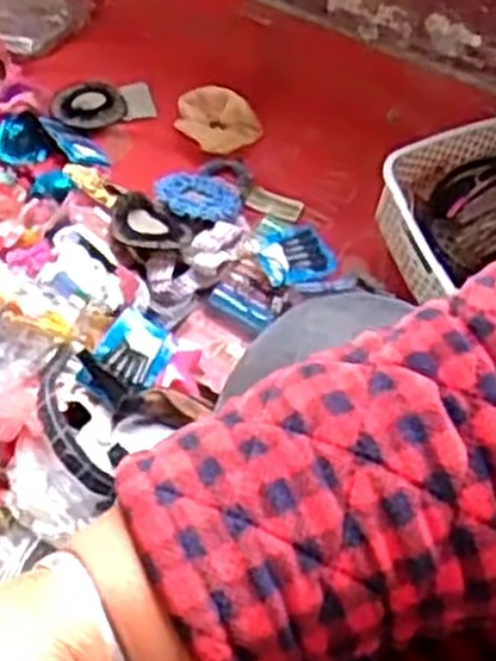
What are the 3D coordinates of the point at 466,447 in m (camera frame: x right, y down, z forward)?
(0.074, 0.039, 0.332)

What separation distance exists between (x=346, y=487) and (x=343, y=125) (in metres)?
1.07

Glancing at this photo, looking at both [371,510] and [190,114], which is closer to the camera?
[371,510]

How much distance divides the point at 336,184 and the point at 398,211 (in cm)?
16.8

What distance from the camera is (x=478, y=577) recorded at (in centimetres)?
33.9

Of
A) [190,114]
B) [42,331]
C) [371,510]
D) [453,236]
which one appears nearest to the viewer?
[371,510]

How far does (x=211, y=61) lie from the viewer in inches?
54.25

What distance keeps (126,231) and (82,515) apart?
32.4 centimetres

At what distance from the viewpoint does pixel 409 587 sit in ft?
1.09

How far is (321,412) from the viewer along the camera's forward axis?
0.34 m

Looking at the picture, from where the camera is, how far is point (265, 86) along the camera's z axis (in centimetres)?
136.0

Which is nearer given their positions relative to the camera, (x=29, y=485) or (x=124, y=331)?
(x=29, y=485)

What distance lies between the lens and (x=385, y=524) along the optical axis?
1.064 feet

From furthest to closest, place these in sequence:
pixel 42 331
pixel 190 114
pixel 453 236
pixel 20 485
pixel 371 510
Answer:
pixel 190 114 → pixel 453 236 → pixel 42 331 → pixel 20 485 → pixel 371 510

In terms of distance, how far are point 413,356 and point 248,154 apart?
841 mm

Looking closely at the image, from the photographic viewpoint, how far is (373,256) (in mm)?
1115

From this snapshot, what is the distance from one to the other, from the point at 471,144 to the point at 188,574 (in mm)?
817

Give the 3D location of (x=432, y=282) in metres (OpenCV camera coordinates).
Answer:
(0.185, -0.050, 0.968)

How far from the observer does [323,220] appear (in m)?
1.12

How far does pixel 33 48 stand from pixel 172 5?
9.21 inches

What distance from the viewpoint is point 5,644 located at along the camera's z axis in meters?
0.28

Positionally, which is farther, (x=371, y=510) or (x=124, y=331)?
(x=124, y=331)

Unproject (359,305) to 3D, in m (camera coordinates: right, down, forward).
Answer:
(0.053, -0.013, 0.457)
